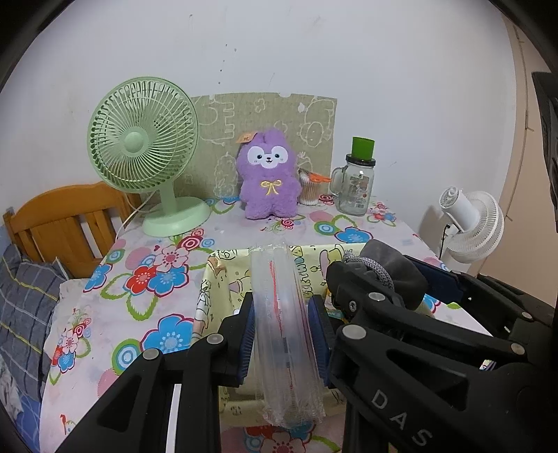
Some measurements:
(1) is pixel 196,192 further away than 50 inches from cam
True or false?
Solution: false
(2) Distance of pixel 114,261 from the lens? I need it in inches.
Solution: 13.2
(3) How much further from the lens than pixel 217,108 is pixel 216,154? I need it in inches.
Solution: 2.7
(4) How far from the camera would you say pixel 396,372 is? I need it in inches.
Solution: 1.5
(5) distance pixel 216,154 and pixel 117,184
I need it in inches.
Solution: 10.9
(6) Can you tell how far pixel 363,152 is from the camera? I need it in inches.
Solution: 16.6
